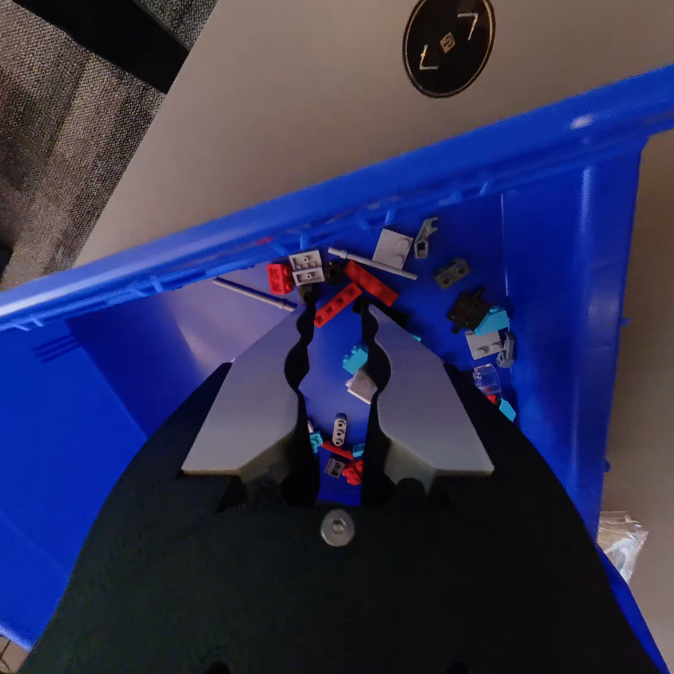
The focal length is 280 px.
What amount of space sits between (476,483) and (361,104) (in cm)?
14.9

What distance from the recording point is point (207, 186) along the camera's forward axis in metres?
0.142

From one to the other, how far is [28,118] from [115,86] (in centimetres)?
29.5

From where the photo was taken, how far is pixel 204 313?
0.169m

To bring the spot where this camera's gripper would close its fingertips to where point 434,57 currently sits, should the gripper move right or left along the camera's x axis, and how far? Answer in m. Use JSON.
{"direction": "right", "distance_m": 0.040}

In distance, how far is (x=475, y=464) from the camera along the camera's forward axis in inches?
2.54

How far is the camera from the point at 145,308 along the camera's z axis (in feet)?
0.561

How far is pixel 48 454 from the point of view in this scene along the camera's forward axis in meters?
0.159

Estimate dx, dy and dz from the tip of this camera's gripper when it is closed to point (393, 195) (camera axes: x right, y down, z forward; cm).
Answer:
(1.0, -1.0, -10.1)

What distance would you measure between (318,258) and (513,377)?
0.132 meters

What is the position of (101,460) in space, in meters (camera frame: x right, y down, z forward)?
(-0.153, 0.080, 0.183)

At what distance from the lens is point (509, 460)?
0.065 metres

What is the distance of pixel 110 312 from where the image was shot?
0.569 feet

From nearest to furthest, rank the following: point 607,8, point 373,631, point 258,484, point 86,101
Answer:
point 373,631, point 258,484, point 607,8, point 86,101

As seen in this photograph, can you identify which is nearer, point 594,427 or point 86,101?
point 594,427

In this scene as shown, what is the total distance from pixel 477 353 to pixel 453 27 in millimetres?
144

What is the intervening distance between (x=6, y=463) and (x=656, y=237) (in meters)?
0.338

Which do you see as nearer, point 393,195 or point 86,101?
point 393,195

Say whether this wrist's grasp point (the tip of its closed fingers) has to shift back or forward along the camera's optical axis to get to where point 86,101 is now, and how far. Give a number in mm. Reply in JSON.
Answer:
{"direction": "forward", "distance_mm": 639}

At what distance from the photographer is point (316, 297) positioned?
0.154 meters

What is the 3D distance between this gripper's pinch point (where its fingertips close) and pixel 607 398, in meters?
0.123

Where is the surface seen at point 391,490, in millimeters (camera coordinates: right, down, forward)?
(37, 102, 188)

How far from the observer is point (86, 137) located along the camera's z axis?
0.827 meters

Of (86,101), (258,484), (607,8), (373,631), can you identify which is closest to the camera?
(373,631)

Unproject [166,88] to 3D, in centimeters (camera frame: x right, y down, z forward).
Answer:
(-29.1, -42.6, 48.4)

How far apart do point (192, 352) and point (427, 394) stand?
0.154 m
